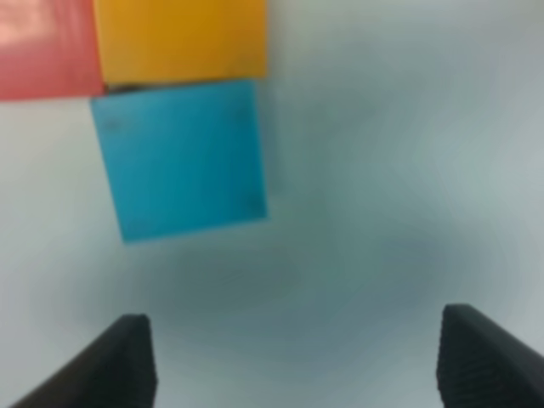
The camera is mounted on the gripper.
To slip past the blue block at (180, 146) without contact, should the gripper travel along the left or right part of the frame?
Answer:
right
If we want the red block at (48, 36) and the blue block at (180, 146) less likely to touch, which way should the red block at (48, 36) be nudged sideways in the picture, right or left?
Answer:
left
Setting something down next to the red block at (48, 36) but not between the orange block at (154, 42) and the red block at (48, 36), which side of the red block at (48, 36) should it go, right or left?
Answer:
left
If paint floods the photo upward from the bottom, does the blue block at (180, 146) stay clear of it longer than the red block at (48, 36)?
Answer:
no
